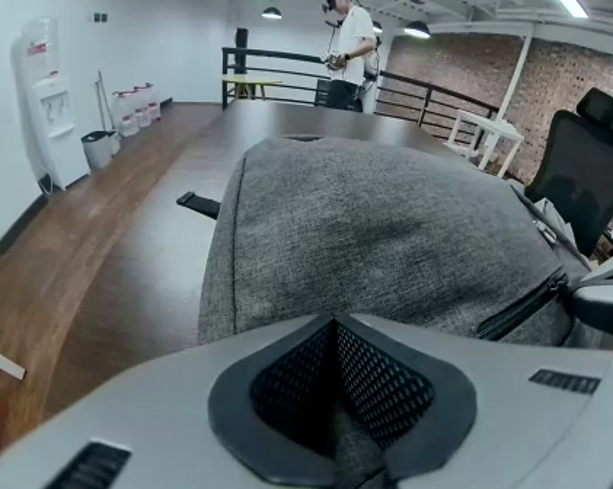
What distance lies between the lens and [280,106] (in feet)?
2.200

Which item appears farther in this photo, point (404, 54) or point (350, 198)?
point (404, 54)

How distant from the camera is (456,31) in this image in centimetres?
250.6

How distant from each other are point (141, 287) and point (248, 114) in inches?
22.66

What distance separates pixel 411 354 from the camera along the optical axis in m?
0.069

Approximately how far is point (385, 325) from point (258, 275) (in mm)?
65

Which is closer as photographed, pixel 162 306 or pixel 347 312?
pixel 347 312

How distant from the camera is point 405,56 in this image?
3940 mm

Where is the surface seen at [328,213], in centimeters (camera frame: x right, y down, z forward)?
(1.2, -1.8, 12.6)

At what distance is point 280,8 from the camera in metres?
2.855

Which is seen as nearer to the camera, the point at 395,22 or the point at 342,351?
the point at 342,351

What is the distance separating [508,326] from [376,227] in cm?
9.0

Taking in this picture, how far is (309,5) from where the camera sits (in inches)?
111.77

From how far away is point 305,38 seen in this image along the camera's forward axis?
3.277 metres

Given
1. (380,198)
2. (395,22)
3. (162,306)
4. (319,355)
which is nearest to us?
(319,355)

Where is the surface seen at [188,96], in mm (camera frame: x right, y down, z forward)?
(-2217, -2527, 3197)

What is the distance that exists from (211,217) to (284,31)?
5083 mm

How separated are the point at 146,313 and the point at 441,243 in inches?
9.43

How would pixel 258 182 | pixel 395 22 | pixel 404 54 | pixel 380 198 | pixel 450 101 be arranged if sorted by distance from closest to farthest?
1. pixel 380 198
2. pixel 258 182
3. pixel 450 101
4. pixel 395 22
5. pixel 404 54

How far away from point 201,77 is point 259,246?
4.671 meters

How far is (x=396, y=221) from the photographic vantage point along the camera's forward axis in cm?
11.9

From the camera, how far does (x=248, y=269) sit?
0.378 feet

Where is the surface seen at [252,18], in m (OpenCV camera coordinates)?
(-1.275, -4.404, 2.965)
